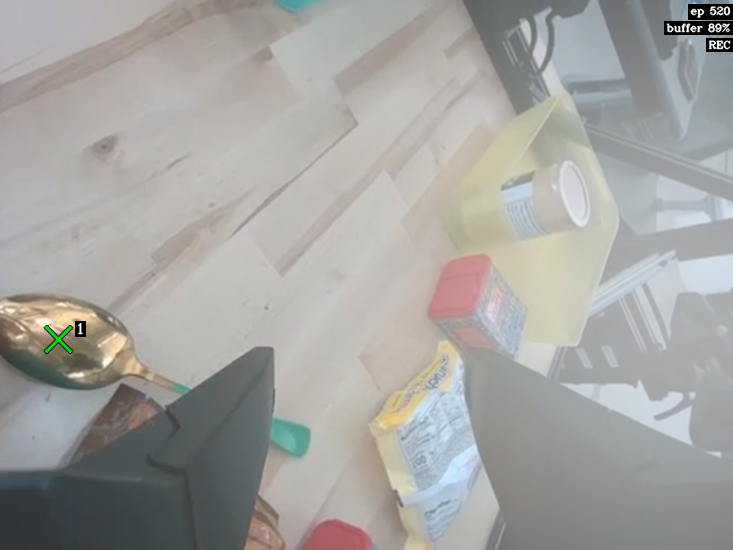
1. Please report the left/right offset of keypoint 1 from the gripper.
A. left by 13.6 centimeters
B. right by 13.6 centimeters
A. left by 13.6 centimeters
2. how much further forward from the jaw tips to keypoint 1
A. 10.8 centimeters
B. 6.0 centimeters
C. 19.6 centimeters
A. 10.8 centimeters
